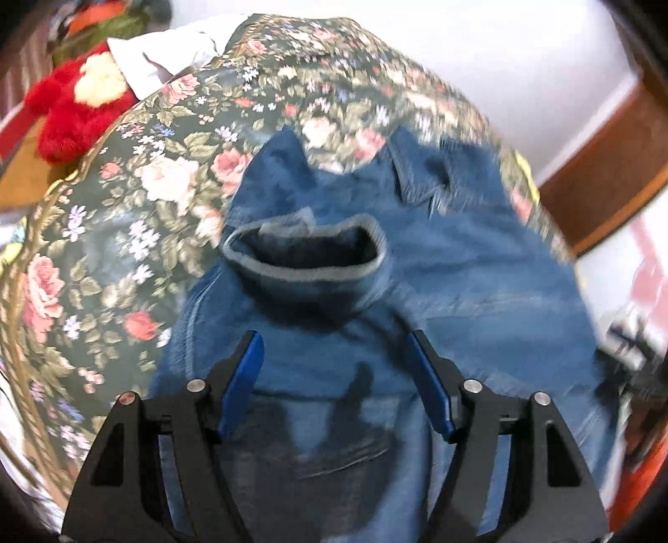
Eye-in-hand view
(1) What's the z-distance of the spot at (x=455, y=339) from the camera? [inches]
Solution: The spot at (x=455, y=339) sits about 7.2 inches away.
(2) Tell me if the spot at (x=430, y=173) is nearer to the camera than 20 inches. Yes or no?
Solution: Yes
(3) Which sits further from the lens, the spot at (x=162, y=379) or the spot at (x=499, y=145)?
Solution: The spot at (x=499, y=145), I'd say.
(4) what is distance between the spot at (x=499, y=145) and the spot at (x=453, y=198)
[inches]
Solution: About 15.6 inches, straight-line.
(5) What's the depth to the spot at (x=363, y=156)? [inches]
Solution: 11.7 inches.
